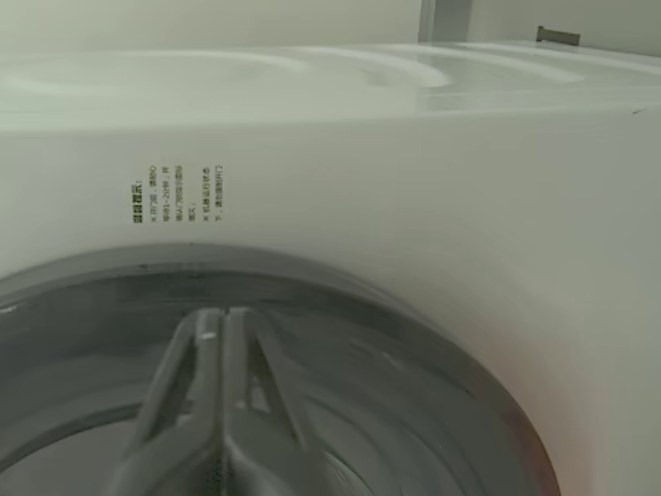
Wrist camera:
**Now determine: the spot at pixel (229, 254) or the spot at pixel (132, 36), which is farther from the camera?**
The spot at pixel (132, 36)

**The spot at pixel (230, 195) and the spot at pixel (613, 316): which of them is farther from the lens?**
The spot at pixel (613, 316)

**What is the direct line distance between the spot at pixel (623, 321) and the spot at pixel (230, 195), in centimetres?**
26.5 centimetres

